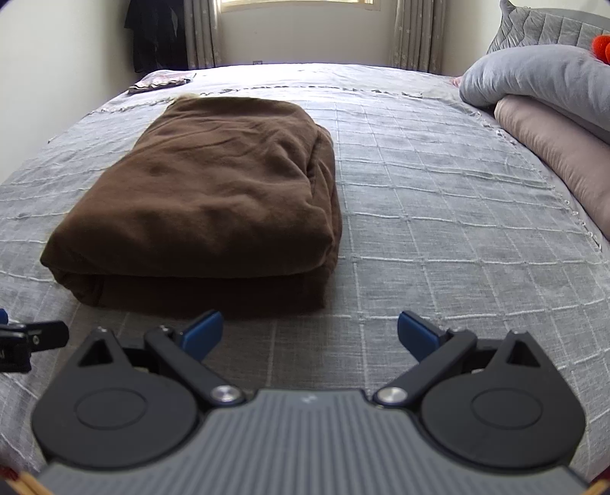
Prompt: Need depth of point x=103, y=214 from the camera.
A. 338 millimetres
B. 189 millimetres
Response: B

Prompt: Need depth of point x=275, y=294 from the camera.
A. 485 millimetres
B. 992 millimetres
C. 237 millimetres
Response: C

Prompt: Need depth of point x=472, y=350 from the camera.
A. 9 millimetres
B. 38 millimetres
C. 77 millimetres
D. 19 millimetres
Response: C

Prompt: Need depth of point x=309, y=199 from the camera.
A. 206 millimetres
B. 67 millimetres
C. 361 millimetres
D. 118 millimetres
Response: A

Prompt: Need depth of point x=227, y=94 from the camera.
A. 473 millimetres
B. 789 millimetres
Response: B

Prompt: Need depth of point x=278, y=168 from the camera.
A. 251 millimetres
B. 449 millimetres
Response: A

